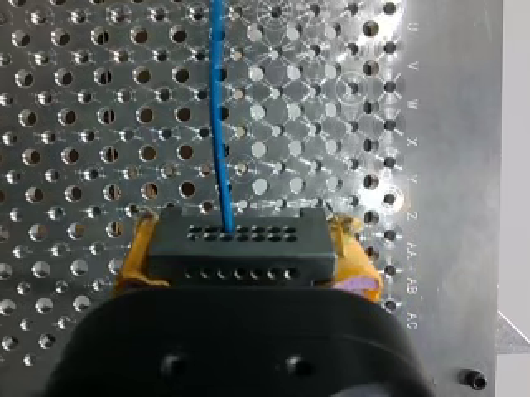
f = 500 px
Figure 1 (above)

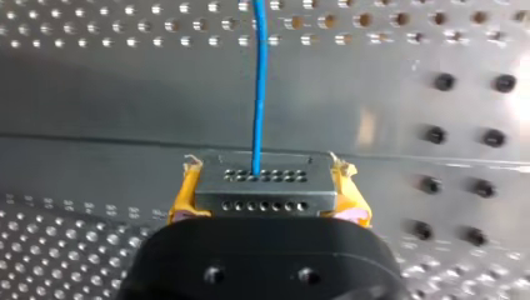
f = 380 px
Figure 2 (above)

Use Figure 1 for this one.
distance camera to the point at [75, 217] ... 275 mm
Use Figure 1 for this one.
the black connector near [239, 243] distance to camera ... 112 mm
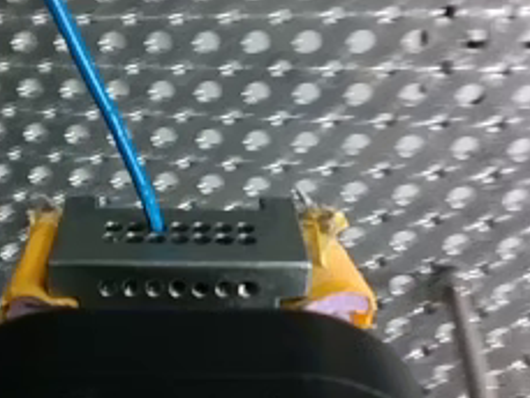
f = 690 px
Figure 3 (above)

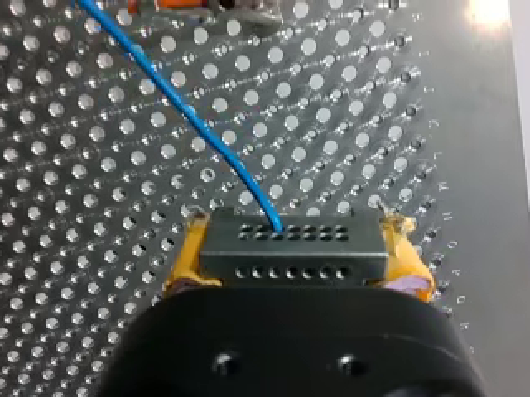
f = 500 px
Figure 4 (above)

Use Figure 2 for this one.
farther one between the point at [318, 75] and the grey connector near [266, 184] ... the point at [318, 75]
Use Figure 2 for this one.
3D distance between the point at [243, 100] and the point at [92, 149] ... 129 mm
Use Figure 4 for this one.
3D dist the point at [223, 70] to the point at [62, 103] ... 103 mm
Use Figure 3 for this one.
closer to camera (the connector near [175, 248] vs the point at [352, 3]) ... the connector near [175, 248]
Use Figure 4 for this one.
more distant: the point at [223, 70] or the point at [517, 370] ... the point at [517, 370]
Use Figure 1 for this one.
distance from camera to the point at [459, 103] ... 288 mm
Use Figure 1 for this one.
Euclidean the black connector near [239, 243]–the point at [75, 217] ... 192 mm
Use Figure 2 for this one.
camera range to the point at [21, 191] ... 317 mm
